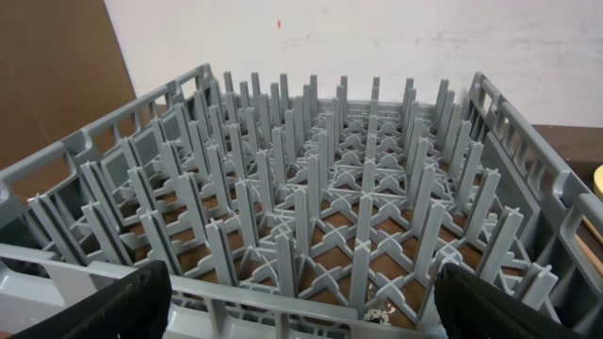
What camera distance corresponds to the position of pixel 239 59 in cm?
59.0

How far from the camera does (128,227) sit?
0.34 meters

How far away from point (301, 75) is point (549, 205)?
443mm

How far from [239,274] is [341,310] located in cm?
14.9

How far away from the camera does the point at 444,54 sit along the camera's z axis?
0.52m

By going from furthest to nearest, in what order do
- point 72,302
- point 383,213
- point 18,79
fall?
point 18,79, point 383,213, point 72,302

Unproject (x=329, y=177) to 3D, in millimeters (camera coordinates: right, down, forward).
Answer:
(32, 9, 389)

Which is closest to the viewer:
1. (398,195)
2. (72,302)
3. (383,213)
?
(72,302)

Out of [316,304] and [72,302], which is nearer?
[316,304]

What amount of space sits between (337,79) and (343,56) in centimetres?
4.2

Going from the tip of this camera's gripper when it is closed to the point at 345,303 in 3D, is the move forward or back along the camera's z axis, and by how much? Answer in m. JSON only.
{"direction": "forward", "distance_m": 0.150}

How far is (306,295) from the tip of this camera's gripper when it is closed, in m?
0.17

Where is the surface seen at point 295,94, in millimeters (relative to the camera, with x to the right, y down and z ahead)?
(-17, -149, 604)

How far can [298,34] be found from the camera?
0.55 meters

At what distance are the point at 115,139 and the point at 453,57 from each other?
21.04 inches

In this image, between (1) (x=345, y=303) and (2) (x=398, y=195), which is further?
(2) (x=398, y=195)

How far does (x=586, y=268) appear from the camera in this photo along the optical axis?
208mm

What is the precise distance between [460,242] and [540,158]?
4.12 inches

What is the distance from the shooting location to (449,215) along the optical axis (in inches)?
12.58

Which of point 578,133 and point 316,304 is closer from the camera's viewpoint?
point 316,304

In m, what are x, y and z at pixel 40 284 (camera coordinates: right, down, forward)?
(-0.184, 0.080, 0.211)

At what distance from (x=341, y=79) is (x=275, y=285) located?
0.39 meters

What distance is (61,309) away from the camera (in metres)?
0.20

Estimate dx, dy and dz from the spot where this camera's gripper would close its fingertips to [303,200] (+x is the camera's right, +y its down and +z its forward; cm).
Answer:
(0.1, -0.9, 16.4)

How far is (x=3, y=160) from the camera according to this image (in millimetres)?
447

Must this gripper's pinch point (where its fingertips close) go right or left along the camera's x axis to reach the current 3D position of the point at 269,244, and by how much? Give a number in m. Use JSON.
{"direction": "left", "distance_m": 0.033}

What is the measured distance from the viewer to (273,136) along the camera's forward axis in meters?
0.35
